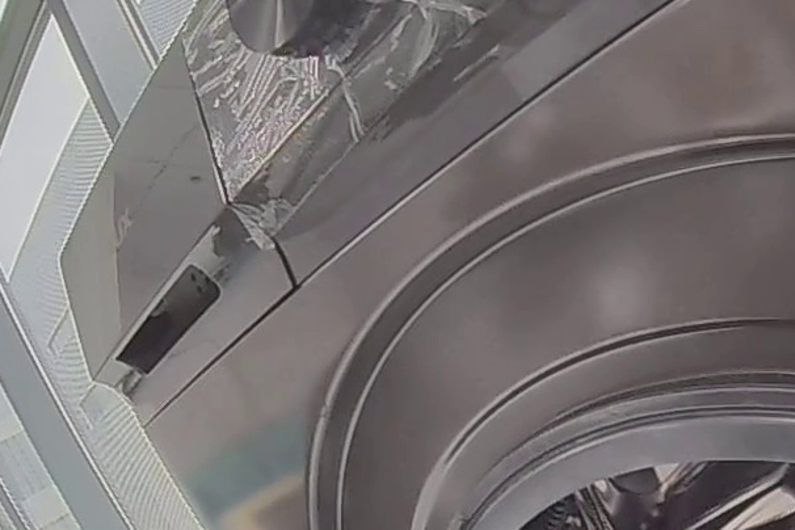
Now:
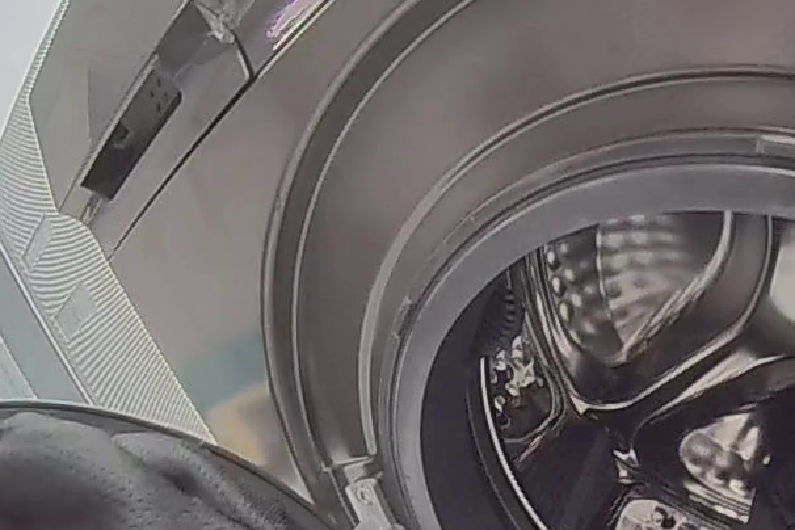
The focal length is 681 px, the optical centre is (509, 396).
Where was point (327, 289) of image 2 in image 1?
[373, 490]
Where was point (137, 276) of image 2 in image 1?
[174, 448]
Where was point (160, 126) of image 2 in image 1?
[198, 316]
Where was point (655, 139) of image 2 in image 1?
[715, 385]
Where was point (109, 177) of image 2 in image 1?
[146, 354]
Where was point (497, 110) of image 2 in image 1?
[549, 343]
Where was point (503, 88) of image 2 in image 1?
[554, 322]
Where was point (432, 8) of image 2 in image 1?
[479, 241]
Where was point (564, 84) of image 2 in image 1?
[619, 323]
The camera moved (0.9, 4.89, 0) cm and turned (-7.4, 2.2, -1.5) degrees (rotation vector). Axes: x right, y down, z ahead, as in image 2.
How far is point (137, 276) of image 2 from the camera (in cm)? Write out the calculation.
In image 1: (174, 448)
Lens distortion: too large to triangulate
Depth ≈ 36.8 cm
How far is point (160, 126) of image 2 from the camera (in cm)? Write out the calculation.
In image 1: (198, 316)
Lens distortion: too large to triangulate
Depth ≈ 28.6 cm
